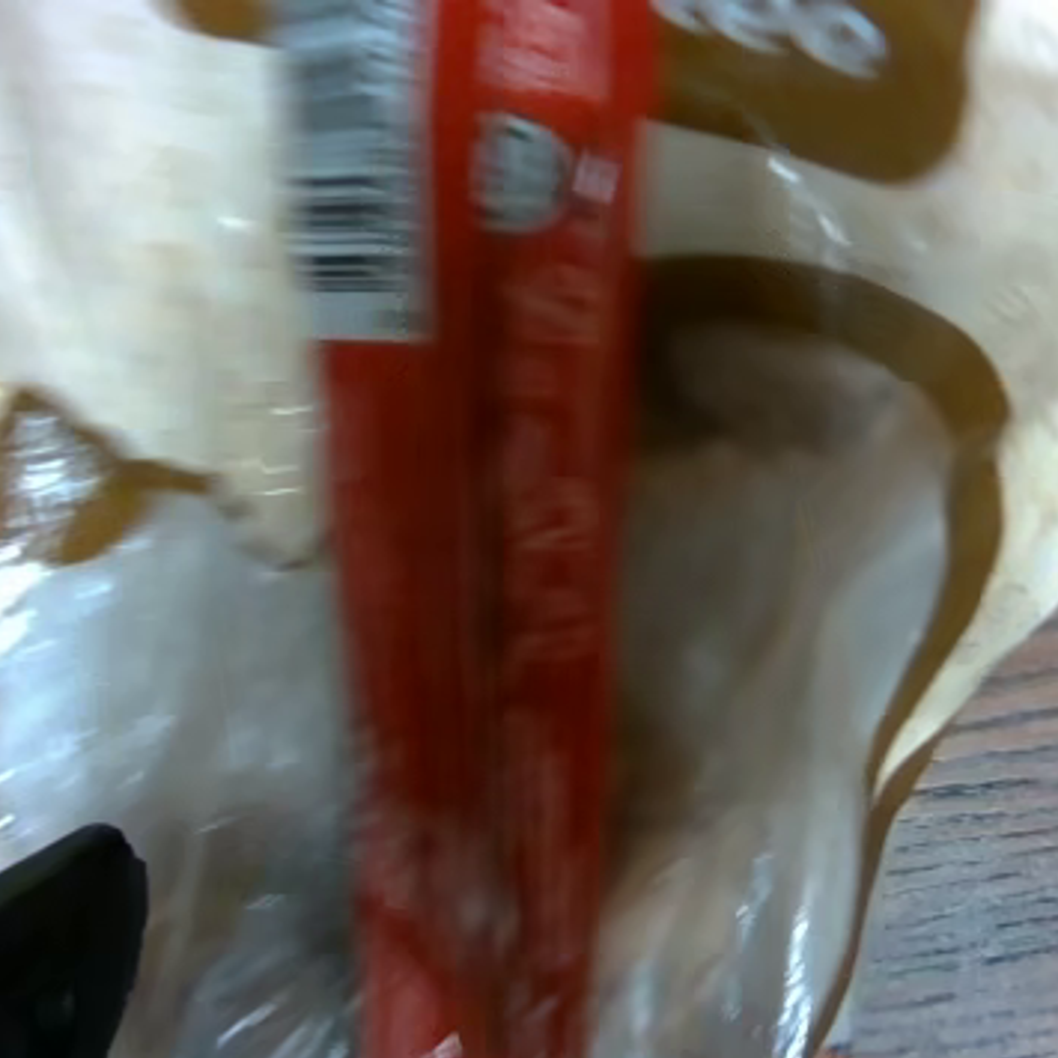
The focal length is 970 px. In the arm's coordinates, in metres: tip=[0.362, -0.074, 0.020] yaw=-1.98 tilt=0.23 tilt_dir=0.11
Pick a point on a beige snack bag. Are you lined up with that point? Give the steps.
Beige snack bag: pixel (993, 195)
Going straight down, the gripper lands at: (613, 786)
Gap right in the picture ≈ 0.038 m
Gap up in the picture ≈ 0.066 m
Picture right, in the arm's axes = (cos(yaw), sin(yaw)) = (cos(-1.98), sin(-1.98)) = (-0.398, -0.917)
Picture up, in the arm's axes = (-sin(yaw), cos(yaw)) = (0.917, -0.398)
Move = gap right · picture right + gap up · picture up = 0.038 · (-0.398, -0.917) + 0.066 · (0.917, -0.398) = (0.045, -0.061) m
Goal = tip + move = (0.362, -0.074) + (0.045, -0.061) = (0.407, -0.135) m
Length of the move = √(0.045² + (-0.061)²) = 0.076 m
Lined up (within 0.02 m)? 0.076 ≥ 0.02, so no
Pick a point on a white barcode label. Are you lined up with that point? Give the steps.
White barcode label: pixel (338, 227)
Going straight down, the gripper lands at: (613, 786)
Gap right in the picture ≈ -0.024 m
Gap up in the picture ≈ 0.061 m
Picture right, in the arm's axes = (cos(yaw), sin(yaw)) = (cos(-1.98), sin(-1.98)) = (-0.398, -0.917)
Picture up, in the arm's axes = (-sin(yaw), cos(yaw)) = (0.917, -0.398)
Move = gap right · picture right + gap up · picture up = -0.024 · (-0.398, -0.917) + 0.061 · (0.917, -0.398) = (0.065, -0.002) m
Goal = tip + move = (0.362, -0.074) + (0.065, -0.002) = (0.427, -0.076) m
Length of the move = √(0.065² + (-0.002)²) = 0.065 m
Lined up (within 0.02 m)? 0.065 ≥ 0.02, so no
